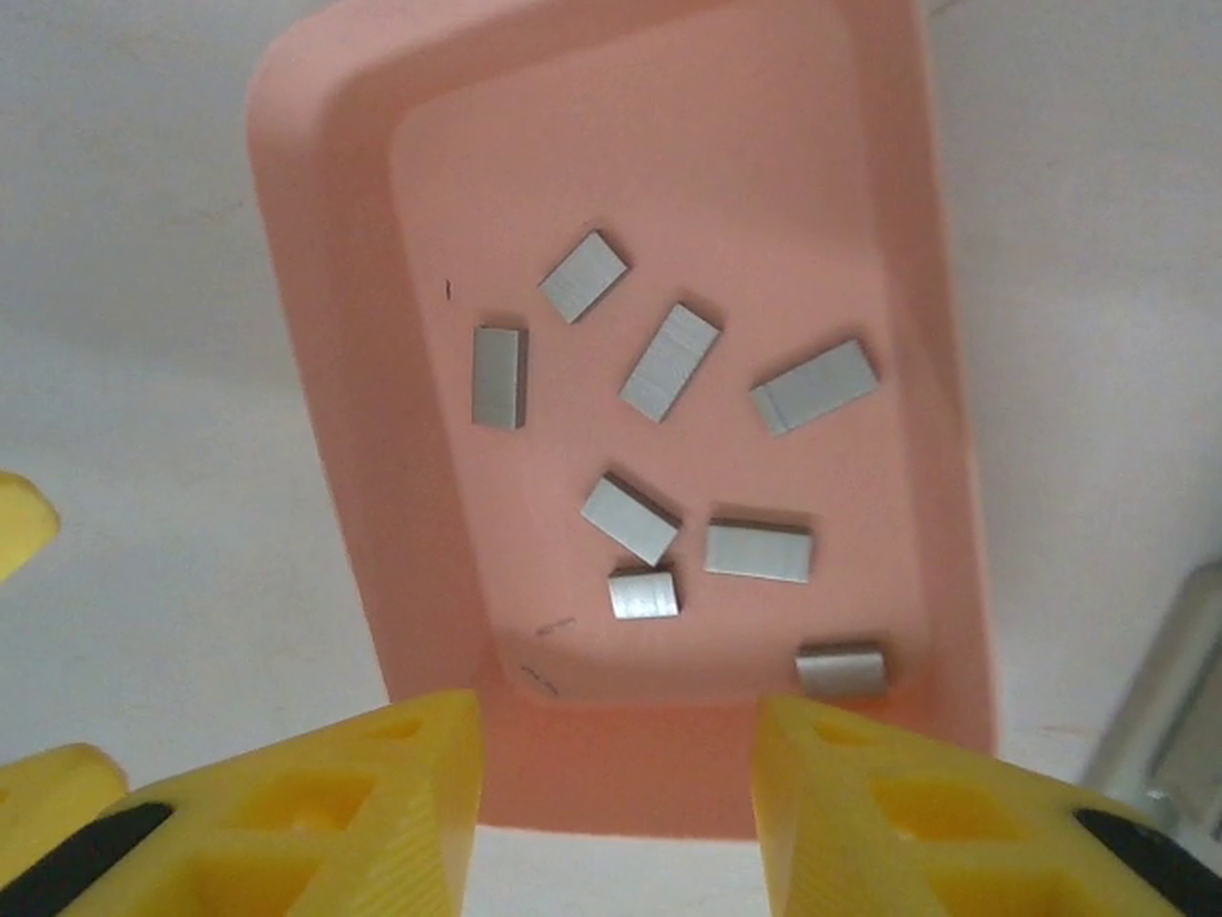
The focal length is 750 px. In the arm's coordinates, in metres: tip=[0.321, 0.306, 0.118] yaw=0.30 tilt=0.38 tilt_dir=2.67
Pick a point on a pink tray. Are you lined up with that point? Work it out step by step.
Pink tray: pixel (443, 142)
Spot straight below the gripper: (722, 522)
Offset right in the picture ≈ -0.072 m
Offset up in the picture ≈ 0.091 m
Picture right, in the arm's axes = (cos(yaw), sin(yaw)) = (cos(0.30), sin(0.30)) = (0.955, 0.296)
Picture up, in the arm's axes = (-sin(yaw), cos(yaw)) = (-0.296, 0.955)
Move = offset right × picture right + offset up × picture up = -0.072 × (0.955, 0.296) + 0.091 × (-0.296, 0.955) = (-0.096, 0.066) m
New position = tip + move = (0.321, 0.306) + (-0.096, 0.066) = (0.225, 0.372) m
Distance to move = √((-0.096)² + 0.066²) = 0.116 m
Lined up (within 0.02 m)? 0.116 ≥ 0.02, so no
